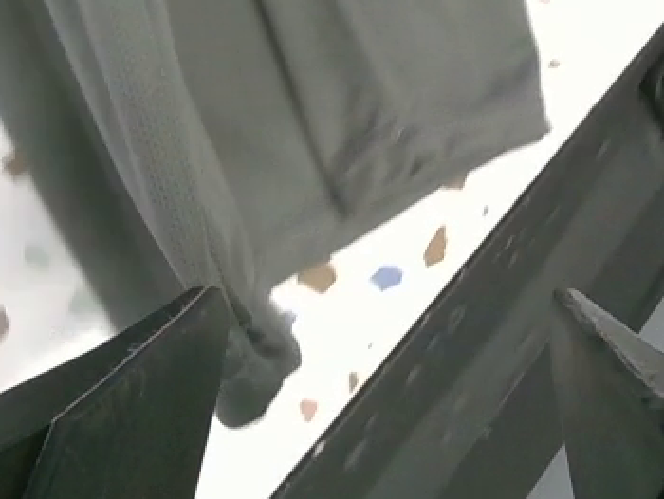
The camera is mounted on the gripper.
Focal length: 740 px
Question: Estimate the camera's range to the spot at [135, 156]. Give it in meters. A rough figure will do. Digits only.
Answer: 0.21

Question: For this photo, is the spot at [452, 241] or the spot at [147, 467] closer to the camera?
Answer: spot at [147, 467]

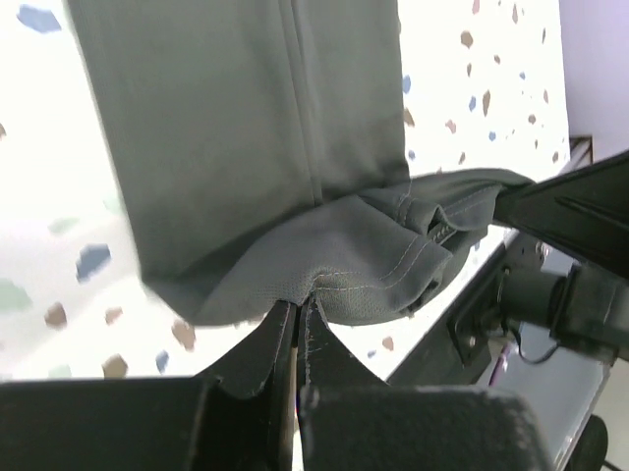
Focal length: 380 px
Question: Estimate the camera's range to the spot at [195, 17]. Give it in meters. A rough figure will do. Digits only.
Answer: 0.20

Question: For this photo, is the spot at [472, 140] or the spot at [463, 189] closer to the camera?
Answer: spot at [463, 189]

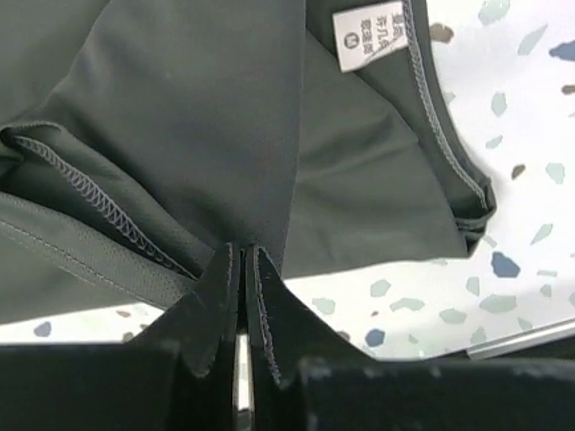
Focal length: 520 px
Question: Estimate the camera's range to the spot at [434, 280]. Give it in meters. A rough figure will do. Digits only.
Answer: 0.31

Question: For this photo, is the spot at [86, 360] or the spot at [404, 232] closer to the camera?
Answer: spot at [86, 360]

